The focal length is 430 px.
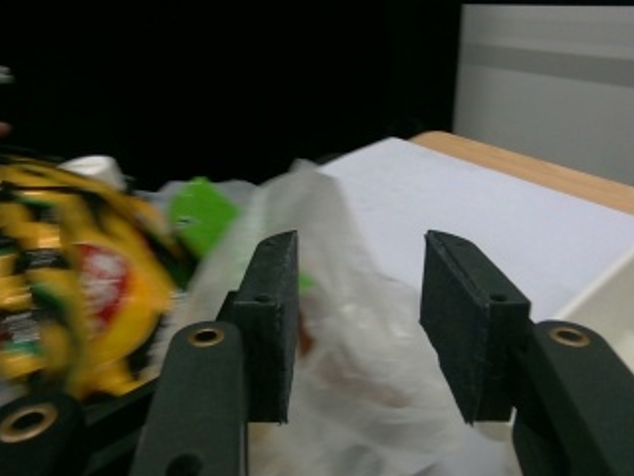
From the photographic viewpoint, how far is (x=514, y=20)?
137.7 cm

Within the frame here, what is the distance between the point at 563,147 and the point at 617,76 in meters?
0.265

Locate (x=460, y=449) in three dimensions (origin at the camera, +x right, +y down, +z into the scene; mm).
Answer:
(83, 121, 244)

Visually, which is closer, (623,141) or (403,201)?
(403,201)

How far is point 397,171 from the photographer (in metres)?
0.540

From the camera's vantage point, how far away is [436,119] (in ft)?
4.973

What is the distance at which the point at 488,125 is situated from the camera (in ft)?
5.275

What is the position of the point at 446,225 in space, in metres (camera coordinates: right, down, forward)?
(0.131, -0.013, 0.430)

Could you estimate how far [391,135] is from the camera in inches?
65.85

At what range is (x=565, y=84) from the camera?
1.330 metres

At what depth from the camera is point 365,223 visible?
1.487 ft

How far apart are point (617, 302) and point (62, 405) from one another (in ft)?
0.950

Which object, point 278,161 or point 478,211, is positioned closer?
point 478,211

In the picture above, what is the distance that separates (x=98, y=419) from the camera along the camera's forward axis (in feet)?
0.209

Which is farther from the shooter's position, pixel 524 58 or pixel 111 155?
pixel 524 58

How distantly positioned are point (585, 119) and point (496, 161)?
1.030 metres

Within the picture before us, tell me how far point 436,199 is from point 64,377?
1.347 ft
